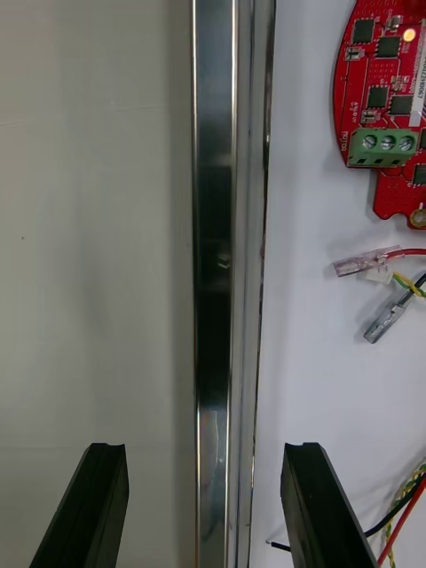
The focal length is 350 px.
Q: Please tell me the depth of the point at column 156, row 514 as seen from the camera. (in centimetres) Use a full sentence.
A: Looking through the camera, the point at column 156, row 514 is about 16.0 cm away.
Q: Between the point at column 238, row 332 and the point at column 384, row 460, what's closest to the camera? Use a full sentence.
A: Of the two, the point at column 238, row 332 and the point at column 384, row 460, the one nearest the camera is the point at column 238, row 332.
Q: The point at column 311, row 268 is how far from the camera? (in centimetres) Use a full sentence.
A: The range from the camera to the point at column 311, row 268 is 12.5 cm.
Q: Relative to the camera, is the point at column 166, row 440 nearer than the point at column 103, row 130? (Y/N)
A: N
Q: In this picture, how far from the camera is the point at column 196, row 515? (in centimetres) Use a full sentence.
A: From the lens, the point at column 196, row 515 is about 12.1 cm away.
